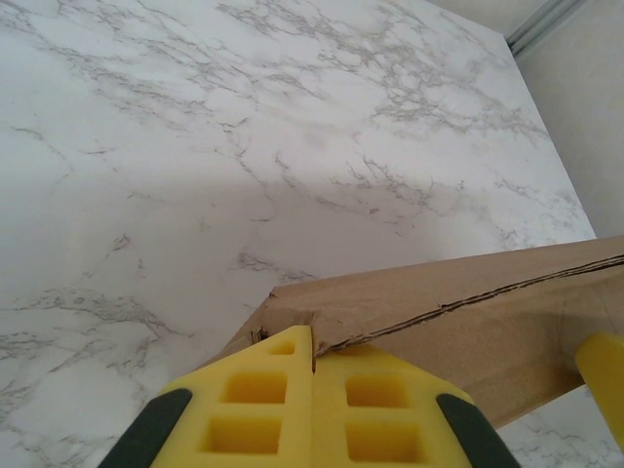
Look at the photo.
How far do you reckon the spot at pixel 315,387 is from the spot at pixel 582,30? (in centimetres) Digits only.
84.9
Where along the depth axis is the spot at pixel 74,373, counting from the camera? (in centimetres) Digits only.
21.6
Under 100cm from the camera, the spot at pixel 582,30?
yep
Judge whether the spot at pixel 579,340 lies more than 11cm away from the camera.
yep
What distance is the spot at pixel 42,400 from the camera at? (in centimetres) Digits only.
20.5
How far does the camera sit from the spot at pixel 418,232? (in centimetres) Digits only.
39.2
